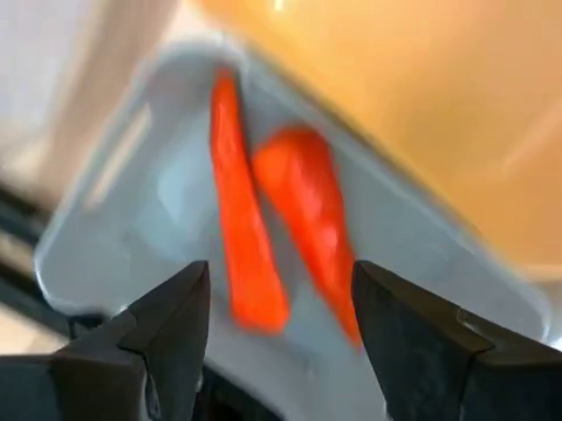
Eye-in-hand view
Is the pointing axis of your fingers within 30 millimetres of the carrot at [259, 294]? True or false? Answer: False.
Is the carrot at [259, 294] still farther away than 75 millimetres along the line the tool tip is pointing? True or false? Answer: True.
